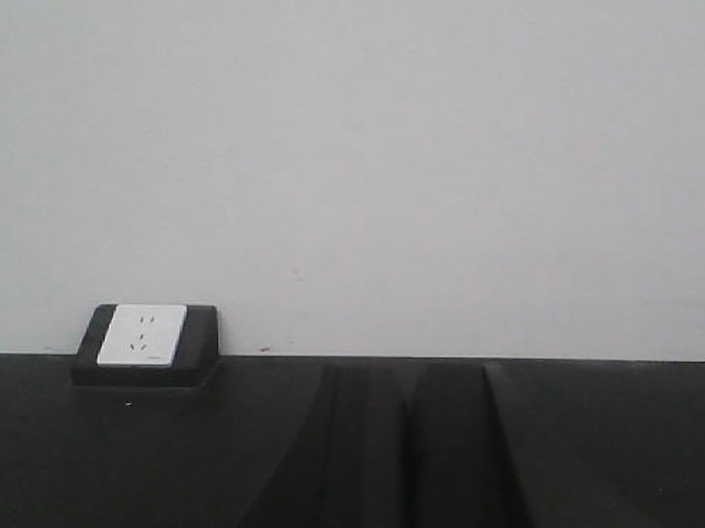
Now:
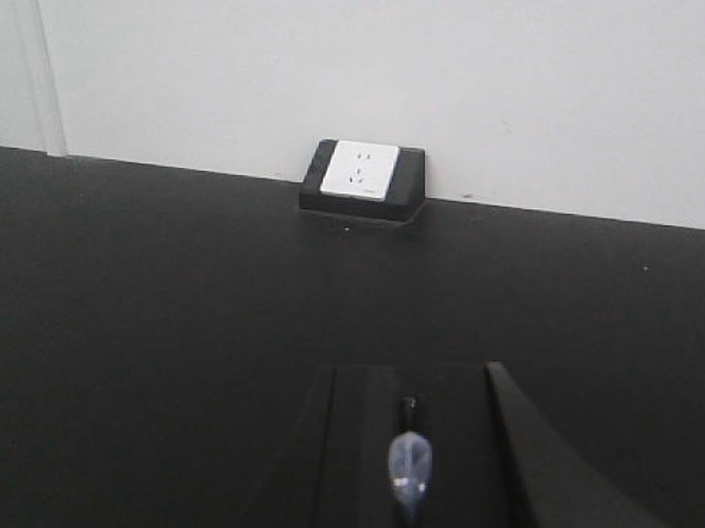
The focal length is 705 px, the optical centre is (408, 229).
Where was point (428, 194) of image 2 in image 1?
[222, 352]
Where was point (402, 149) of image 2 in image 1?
[190, 308]
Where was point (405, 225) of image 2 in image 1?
[196, 391]
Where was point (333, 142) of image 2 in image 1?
[112, 307]
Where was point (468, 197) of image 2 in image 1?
[265, 350]
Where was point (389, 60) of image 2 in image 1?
[170, 219]
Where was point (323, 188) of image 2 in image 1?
[100, 360]
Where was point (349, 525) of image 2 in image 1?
on the gripper
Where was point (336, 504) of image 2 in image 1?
on the gripper
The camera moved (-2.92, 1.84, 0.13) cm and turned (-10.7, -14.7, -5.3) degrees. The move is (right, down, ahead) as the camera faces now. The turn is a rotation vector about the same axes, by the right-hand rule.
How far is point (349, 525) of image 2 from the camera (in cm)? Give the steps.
In image 1: it moves with the camera, so can't triangulate
Depth: about 8.1 cm
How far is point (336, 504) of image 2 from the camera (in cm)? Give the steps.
In image 1: it moves with the camera, so can't triangulate
Depth: about 8.4 cm
